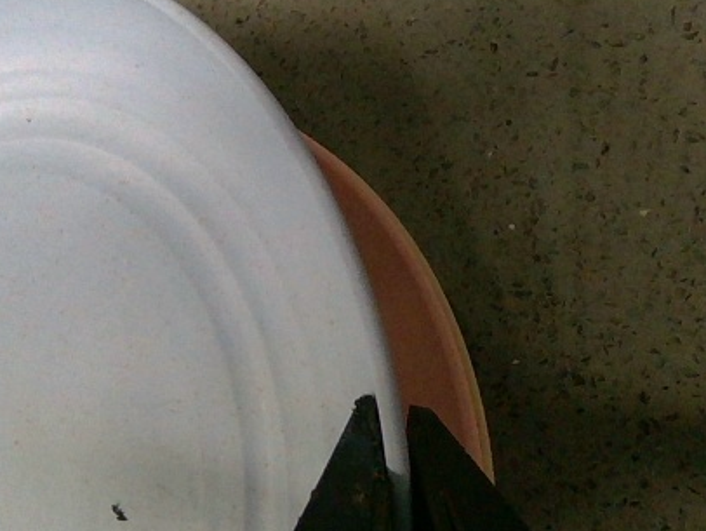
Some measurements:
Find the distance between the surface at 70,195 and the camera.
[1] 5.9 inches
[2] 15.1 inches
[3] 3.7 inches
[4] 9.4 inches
[1]
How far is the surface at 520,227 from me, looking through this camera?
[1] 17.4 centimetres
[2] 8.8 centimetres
[1]
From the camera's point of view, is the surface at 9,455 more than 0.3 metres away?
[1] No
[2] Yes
[1]
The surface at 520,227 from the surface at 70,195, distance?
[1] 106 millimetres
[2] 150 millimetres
[1]
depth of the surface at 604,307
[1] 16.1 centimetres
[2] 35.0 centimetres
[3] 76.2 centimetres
[1]
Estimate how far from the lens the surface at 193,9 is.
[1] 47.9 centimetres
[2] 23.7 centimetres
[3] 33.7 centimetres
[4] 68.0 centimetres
[2]
